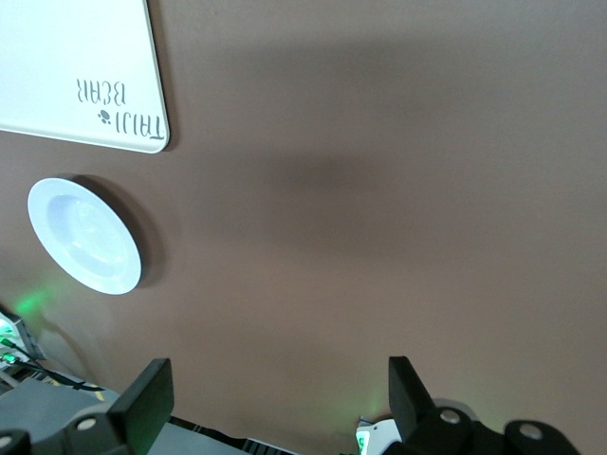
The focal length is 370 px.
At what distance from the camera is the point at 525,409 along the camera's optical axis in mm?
492

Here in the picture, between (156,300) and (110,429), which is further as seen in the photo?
(156,300)

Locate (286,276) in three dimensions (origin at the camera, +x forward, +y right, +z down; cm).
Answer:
(52.2, -2.7, 6.7)

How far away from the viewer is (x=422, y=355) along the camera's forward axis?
1.665 ft

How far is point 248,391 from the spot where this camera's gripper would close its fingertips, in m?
0.608

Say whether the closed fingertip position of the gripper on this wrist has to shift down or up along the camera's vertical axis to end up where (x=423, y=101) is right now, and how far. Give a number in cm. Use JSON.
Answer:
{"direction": "up", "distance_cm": 18.1}

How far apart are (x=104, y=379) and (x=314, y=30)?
95.6 centimetres

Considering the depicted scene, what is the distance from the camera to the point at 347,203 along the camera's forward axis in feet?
1.414

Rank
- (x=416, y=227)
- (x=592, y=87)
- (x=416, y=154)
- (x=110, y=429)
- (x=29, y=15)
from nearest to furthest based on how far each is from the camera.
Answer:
(x=110, y=429), (x=592, y=87), (x=416, y=154), (x=416, y=227), (x=29, y=15)

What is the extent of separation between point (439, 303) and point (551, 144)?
0.219m

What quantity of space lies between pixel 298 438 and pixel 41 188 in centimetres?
64.6

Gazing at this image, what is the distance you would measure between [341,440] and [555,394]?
37.9 centimetres

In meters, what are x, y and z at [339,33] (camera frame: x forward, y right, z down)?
(0.345, 0.031, -0.185)

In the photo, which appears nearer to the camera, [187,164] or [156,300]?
[187,164]

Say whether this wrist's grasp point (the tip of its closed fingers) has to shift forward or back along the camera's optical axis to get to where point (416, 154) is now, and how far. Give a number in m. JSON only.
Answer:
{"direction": "forward", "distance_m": 0.212}

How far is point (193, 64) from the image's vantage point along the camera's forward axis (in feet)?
1.349

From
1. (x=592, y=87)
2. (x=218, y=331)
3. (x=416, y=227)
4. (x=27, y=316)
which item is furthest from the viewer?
(x=27, y=316)

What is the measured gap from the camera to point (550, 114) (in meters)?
0.318

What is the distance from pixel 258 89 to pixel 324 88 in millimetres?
76

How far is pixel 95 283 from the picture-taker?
0.647 meters

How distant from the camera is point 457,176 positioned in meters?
0.372

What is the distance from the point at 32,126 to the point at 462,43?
0.588m

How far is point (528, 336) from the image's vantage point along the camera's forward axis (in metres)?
0.435

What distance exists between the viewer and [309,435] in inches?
28.00

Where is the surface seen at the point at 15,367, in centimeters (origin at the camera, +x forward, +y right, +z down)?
(100.2, -79.9, 38.1)

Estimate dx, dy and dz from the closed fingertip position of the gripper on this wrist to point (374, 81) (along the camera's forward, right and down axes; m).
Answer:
(0.191, 0.077, -0.203)

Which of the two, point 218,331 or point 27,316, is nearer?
point 218,331
